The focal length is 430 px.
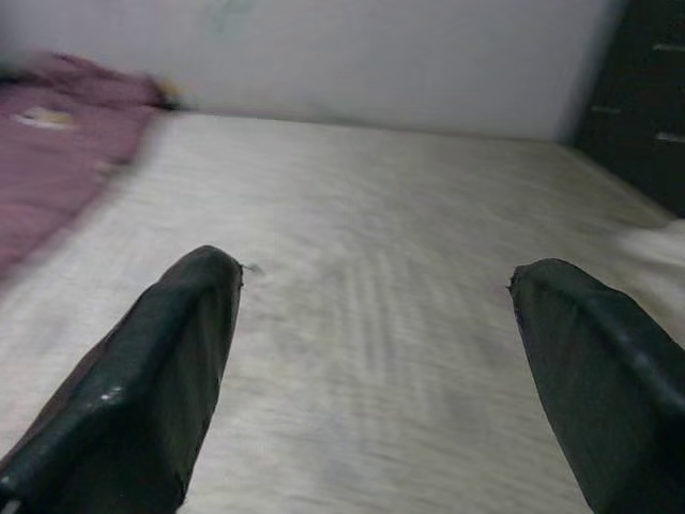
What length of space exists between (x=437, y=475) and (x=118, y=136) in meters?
0.981

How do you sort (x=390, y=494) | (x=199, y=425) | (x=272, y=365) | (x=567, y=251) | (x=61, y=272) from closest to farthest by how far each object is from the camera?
1. (x=199, y=425)
2. (x=390, y=494)
3. (x=272, y=365)
4. (x=61, y=272)
5. (x=567, y=251)

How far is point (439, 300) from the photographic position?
66.7 centimetres

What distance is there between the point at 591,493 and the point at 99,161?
3.376 feet

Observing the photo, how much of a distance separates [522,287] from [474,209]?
88.3cm

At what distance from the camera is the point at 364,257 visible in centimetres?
74.8

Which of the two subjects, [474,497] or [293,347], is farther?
[293,347]

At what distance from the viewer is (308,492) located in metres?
0.406

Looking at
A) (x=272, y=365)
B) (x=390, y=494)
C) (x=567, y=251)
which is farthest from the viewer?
(x=567, y=251)

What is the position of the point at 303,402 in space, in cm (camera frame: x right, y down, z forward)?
(-4.4, 17.0, 49.0)

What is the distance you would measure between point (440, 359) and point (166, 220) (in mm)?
542

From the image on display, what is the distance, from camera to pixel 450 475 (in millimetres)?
432

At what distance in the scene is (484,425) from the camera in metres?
0.485

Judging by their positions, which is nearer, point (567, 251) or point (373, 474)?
point (373, 474)

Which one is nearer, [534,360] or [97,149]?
[534,360]

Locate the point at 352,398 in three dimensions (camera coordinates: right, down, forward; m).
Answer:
(0.012, 0.170, 0.499)

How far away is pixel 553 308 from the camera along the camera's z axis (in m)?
0.083

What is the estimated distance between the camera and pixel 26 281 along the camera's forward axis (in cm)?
62.7

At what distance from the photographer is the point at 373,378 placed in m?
0.527

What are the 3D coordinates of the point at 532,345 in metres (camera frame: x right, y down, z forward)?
(0.041, 0.021, 0.095)

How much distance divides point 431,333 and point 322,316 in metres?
0.154

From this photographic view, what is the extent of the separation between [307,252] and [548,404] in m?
0.666

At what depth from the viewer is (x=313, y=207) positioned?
88.1 centimetres
